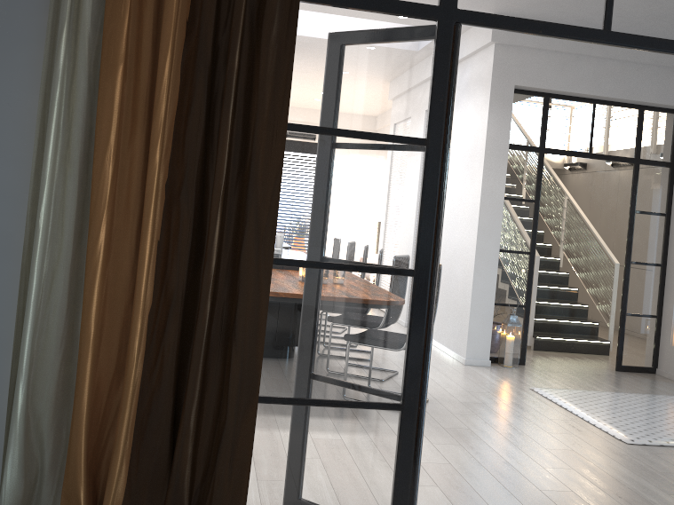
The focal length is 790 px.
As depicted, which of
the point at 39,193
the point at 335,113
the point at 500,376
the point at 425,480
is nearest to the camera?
the point at 39,193

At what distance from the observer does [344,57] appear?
2985mm

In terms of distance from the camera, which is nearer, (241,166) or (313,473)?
(241,166)

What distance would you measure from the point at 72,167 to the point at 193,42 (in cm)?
57

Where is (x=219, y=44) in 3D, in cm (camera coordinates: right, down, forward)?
(-40, -70, 264)

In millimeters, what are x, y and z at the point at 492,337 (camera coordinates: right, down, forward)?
(1522, 831, 7758)

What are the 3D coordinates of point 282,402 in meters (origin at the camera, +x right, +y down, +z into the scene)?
(-0.20, 0.57, 3.02)

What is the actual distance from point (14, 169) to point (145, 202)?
47 centimetres

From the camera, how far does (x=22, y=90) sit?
260 centimetres

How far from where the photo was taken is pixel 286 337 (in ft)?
9.89

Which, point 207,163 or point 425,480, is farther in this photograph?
point 425,480

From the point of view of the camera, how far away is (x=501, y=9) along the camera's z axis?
3.07 m

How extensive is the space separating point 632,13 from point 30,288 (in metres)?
2.52

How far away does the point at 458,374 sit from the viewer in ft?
22.9

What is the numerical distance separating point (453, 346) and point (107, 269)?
5.72 metres

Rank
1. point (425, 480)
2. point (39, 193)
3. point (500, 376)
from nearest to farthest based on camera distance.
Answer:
1. point (39, 193)
2. point (425, 480)
3. point (500, 376)

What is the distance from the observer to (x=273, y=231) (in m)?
2.57

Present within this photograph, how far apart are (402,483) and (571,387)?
4.20m

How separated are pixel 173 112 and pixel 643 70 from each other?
6297 millimetres

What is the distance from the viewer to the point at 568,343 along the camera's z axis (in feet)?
29.2

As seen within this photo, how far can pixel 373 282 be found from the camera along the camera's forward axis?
306 centimetres

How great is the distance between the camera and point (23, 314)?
260 cm

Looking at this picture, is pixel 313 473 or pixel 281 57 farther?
pixel 313 473
